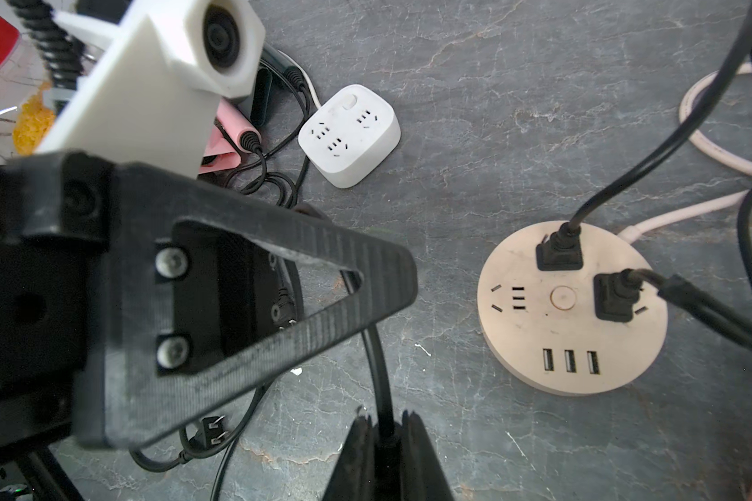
After exchanging the positions of the white square power strip and the black plug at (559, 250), would the camera see the black plug as the nearer of the two?
A. yes
B. no
B. no
Suppose the image is mirrored so that its top and bottom trade places. Is the black plug then on the right or left side?
A. right
B. left
A. right
Using a heat-style depth colormap where near is light and far is dark, would the white square power strip or the round beige socket hub be the darker patch? Choose the white square power strip or the round beige socket hub.
A. the white square power strip
B. the round beige socket hub
A. the white square power strip
If I add a logo on one half, which half makes it overlap the round beige socket hub, right or left?
A. right
B. left
A. right
Is it untrue that the round beige socket hub is not left of the white square power strip?
A. yes
B. no
B. no
Suppose the image is cut in two down the middle and only the right piece is saved. Is the black plug in the saved piece?
A. no
B. yes
B. yes
